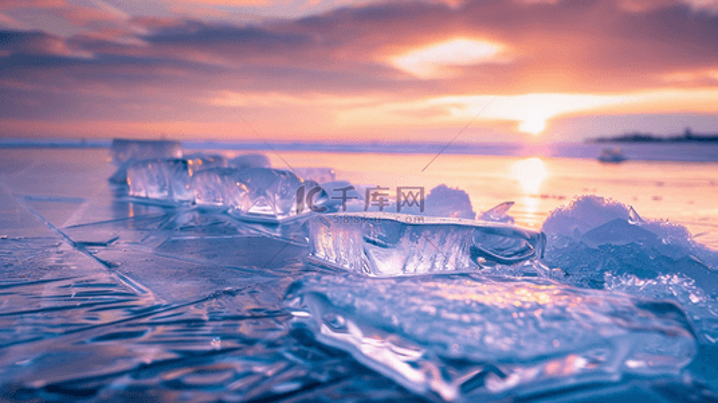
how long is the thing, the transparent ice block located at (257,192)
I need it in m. About 0.36 meters.
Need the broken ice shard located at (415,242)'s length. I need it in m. About 0.40 meters.
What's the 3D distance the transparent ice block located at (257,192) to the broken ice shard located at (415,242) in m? About 0.68 meters.
